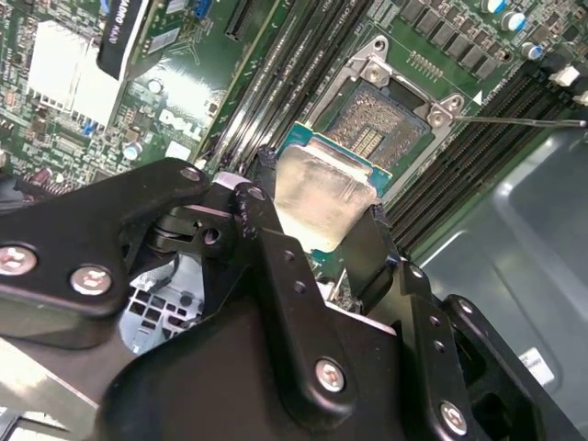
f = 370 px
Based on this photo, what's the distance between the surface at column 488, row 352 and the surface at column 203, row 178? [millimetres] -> about 92 mm
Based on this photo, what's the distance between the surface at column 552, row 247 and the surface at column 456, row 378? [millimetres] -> about 151 mm
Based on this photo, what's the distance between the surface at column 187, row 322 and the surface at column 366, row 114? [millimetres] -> about 220 mm
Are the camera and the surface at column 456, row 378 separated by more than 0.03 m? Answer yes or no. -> yes
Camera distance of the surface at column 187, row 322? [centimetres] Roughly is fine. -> about 31 cm
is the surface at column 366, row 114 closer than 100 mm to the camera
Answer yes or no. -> no
